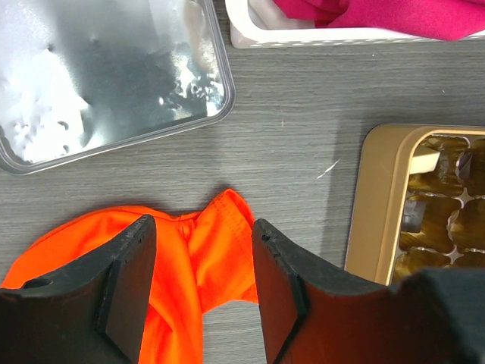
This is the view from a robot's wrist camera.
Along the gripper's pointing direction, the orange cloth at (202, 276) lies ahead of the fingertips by 3 cm.
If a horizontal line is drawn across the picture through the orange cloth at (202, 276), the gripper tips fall above it.
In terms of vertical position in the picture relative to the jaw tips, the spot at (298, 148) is further up.
